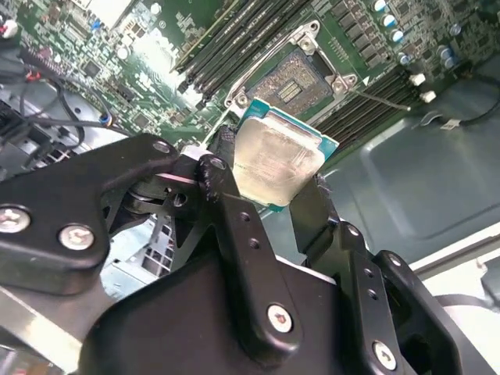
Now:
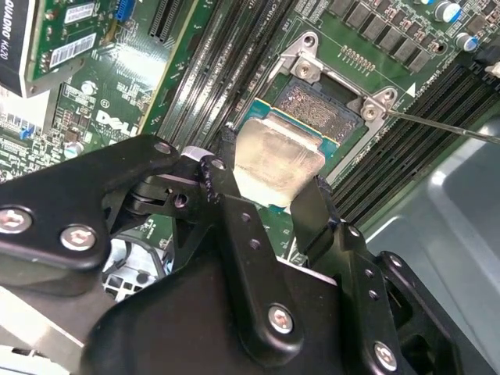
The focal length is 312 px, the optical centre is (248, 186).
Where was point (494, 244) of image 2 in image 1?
[389, 183]
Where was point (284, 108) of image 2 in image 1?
[285, 67]
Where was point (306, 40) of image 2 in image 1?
[312, 26]
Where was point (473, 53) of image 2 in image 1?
[404, 66]
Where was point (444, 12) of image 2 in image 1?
[394, 35]
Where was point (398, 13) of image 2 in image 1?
[369, 27]
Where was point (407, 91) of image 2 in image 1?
[363, 80]
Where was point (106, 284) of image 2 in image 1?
hidden
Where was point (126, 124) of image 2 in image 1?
[171, 45]
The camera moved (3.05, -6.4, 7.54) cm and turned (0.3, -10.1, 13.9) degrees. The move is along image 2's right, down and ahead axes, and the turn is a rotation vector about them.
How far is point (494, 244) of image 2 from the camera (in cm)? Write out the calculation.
Same point in image 1: (389, 183)
Lens distortion: small
Without the rotation = (389, 183) rotated by (-0.3, 10.1, -13.9) degrees = (456, 140)
Parallax in y = 140 - 244 = -104 px
Pixels from centre = 140 - 186 = -46 px
Depth = (focal length * move down - pixels from centre * move ahead) / parallax = (312 * (-6.4) - (-46) * 7.54) / (-104) = (-1996.8 - (-346.84)) / (-104) = -1649.96 / (-104) = 15.9 cm
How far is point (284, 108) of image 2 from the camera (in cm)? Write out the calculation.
Same point in image 1: (285, 67)
Lens distortion: small
Without the rotation = (285, 67) rotated by (-0.3, 10.1, -13.9) degrees = (311, 53)
Parallax in y = 53 - 108 = -55 px
Pixels from centre = 53 - 186 = -133 px
Depth = (focal length * move down - pixels from centre * move ahead) / parallax = (312 * (-6.4) - (-133) * 7.54) / (-55) = (-1996.8 - (-1002.82)) / (-55) = -993.98 / (-55) = 18.1 cm
